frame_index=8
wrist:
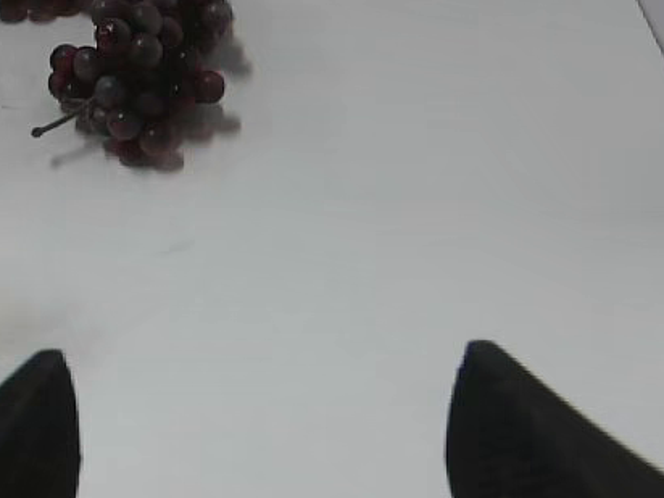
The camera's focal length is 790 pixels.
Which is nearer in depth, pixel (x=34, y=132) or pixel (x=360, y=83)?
Pixel (x=34, y=132)
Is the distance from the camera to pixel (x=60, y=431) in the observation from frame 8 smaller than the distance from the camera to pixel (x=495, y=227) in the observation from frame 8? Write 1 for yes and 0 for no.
1
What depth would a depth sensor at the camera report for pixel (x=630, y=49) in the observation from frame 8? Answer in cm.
About 52.7 centimeters
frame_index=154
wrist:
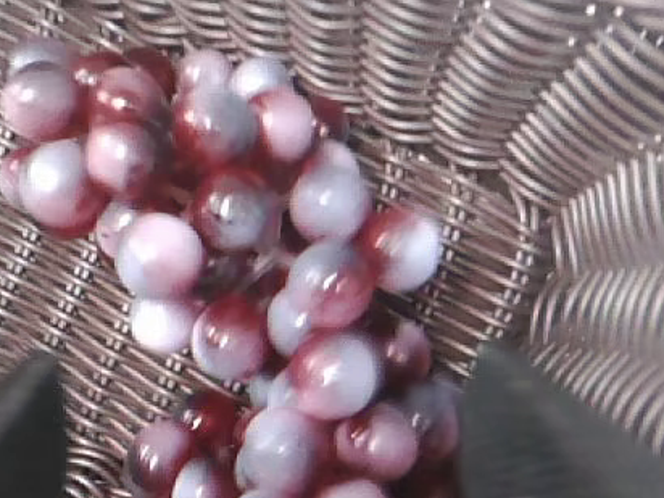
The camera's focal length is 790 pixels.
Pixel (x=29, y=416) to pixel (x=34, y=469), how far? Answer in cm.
About 0.8 centimeters
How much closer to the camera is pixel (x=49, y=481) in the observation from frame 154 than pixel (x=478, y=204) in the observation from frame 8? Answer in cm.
32.1 centimeters
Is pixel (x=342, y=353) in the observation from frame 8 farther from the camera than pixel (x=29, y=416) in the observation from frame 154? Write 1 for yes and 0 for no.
1
